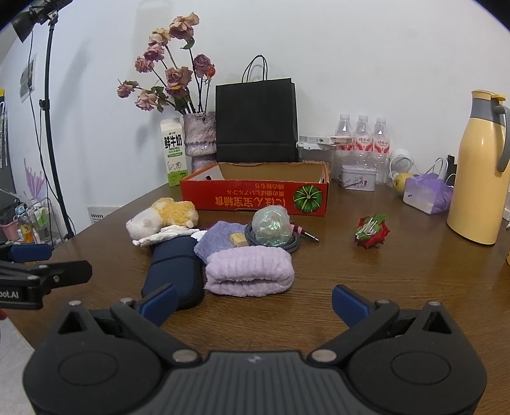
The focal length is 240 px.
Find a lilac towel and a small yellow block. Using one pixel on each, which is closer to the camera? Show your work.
Lilac towel: at (247, 271), depth ≈ 24.9 cm
Small yellow block: at (238, 239), depth ≈ 36.9 cm
Comparison: 24.9 < 36.9
Answer: lilac towel
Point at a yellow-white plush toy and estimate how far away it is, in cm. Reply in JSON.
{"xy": [165, 212], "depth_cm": 41.3}
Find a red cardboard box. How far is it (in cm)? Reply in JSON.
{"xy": [222, 186], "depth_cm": 49.0}
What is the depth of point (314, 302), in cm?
25.2
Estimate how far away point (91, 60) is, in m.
0.77
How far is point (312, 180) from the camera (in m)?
0.66
